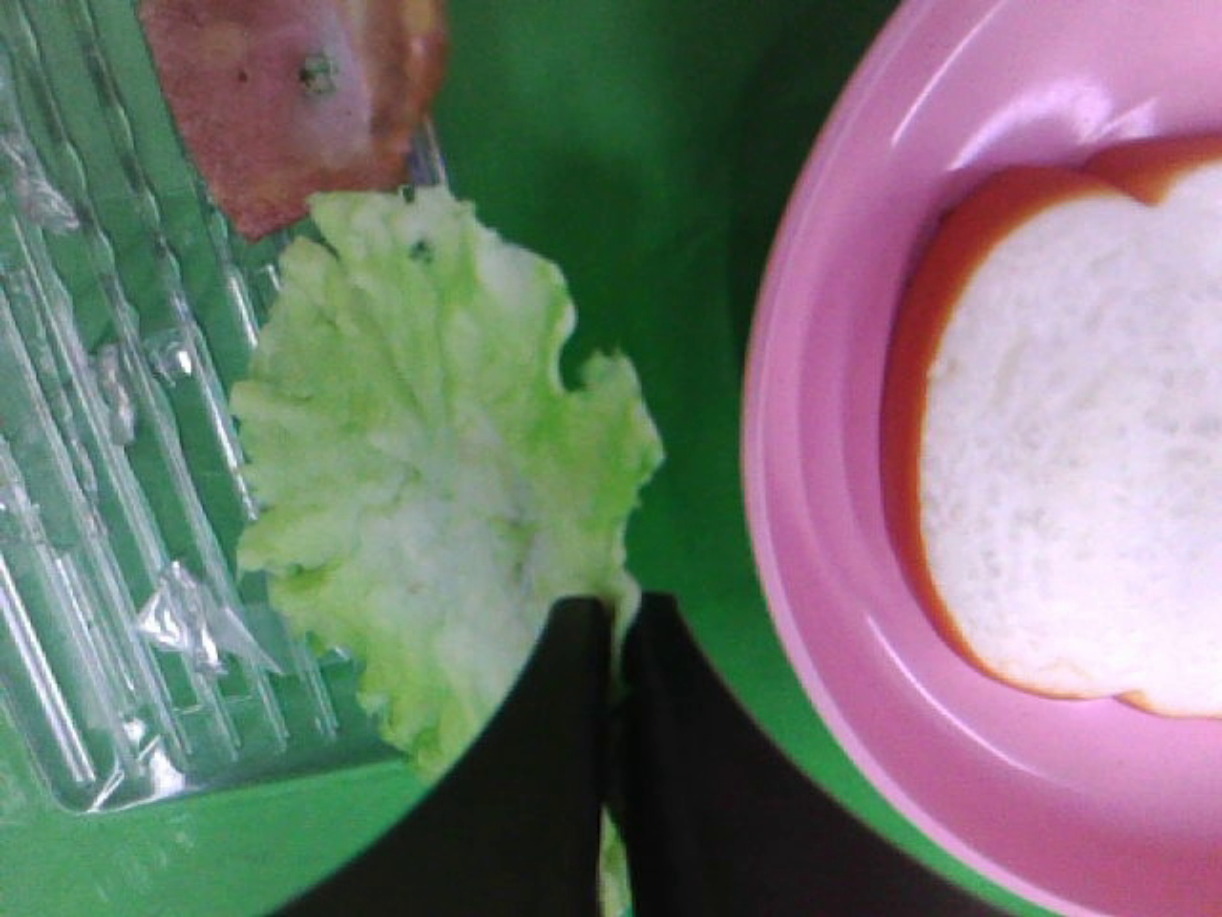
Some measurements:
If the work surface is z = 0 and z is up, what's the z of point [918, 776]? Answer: 25mm.
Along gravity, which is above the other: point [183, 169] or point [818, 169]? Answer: Point [818, 169].
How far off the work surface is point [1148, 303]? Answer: 23mm.
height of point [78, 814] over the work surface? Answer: 0mm.
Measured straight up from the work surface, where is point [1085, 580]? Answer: 23mm.
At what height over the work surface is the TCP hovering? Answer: 66mm.
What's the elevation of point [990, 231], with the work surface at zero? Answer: 18mm.
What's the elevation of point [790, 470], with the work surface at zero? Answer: 20mm.
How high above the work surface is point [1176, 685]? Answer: 22mm.
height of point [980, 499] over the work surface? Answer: 22mm.
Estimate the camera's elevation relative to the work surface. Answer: 173mm.
